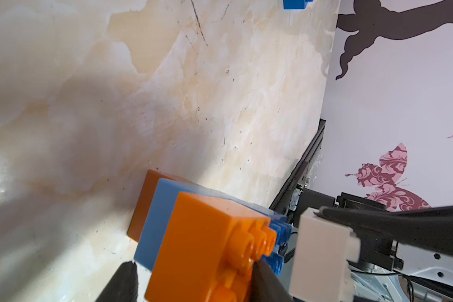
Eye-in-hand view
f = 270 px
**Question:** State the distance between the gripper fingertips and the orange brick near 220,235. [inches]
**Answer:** About 1.4in straight-line.

